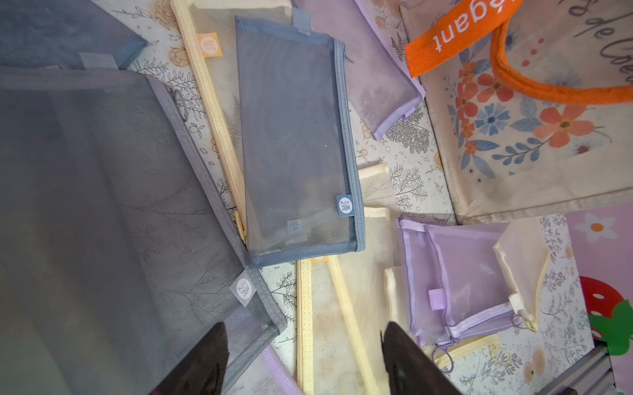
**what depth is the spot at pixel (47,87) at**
6 in, roughly.

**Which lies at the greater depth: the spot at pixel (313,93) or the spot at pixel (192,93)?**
The spot at pixel (313,93) lies farther out.

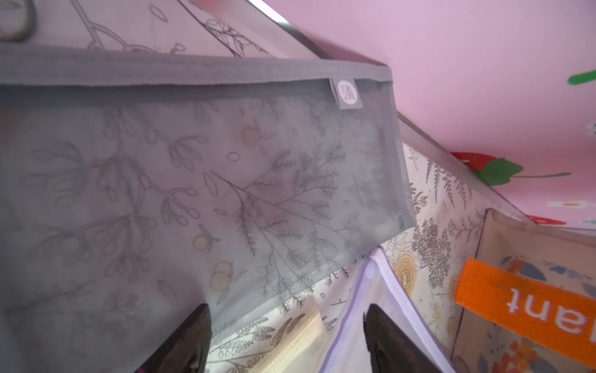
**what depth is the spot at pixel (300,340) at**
5 in, roughly.

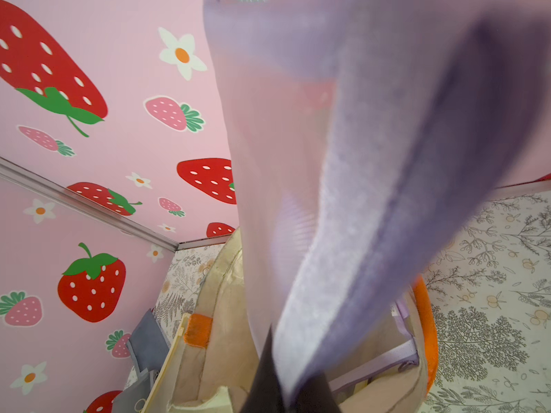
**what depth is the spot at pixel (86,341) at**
28 in, roughly.

